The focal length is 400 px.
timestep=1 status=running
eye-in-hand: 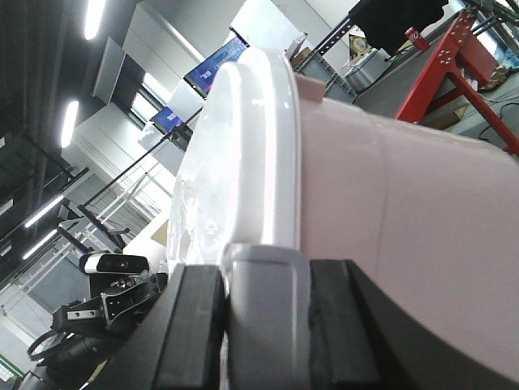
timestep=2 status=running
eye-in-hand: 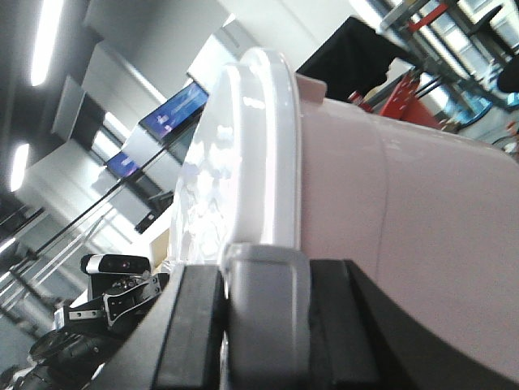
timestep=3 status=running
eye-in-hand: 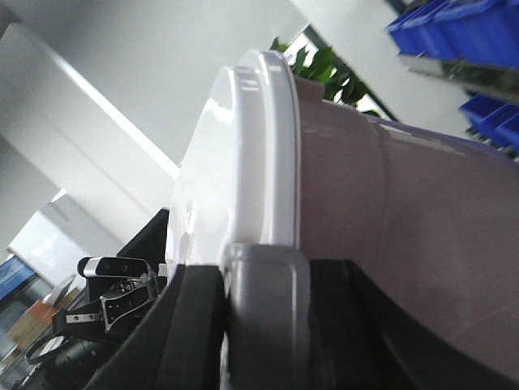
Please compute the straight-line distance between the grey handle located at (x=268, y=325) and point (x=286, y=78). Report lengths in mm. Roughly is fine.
Somewhere around 81 millimeters.

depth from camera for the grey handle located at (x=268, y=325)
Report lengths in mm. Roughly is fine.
It's roughly 94 millimeters from the lens.

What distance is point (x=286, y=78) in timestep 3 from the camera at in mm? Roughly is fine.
Looks like 136 millimeters.

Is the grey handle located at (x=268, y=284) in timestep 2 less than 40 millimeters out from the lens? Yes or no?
No.

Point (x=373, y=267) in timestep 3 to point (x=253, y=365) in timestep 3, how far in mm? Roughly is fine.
About 65 millimeters apart.

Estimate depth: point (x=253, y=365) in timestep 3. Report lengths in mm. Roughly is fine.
Point (x=253, y=365) in timestep 3 sits about 92 millimeters away.

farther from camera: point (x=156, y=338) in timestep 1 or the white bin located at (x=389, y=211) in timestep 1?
Farther: the white bin located at (x=389, y=211) in timestep 1

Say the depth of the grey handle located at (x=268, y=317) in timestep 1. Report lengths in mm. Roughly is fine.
Around 96 millimeters.

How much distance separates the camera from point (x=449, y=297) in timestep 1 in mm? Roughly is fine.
It's about 148 millimeters away.

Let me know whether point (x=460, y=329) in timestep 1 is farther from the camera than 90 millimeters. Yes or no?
Yes.

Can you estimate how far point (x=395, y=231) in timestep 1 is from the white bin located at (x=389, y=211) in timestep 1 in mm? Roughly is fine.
7 millimeters

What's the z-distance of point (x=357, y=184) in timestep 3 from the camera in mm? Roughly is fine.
144 millimeters from the camera.

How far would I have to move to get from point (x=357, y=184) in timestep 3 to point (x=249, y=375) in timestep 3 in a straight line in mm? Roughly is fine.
Somewhere around 77 millimeters.

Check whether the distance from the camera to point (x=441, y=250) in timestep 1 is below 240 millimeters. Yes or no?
Yes.

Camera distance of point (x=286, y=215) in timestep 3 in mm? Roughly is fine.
106 millimeters.

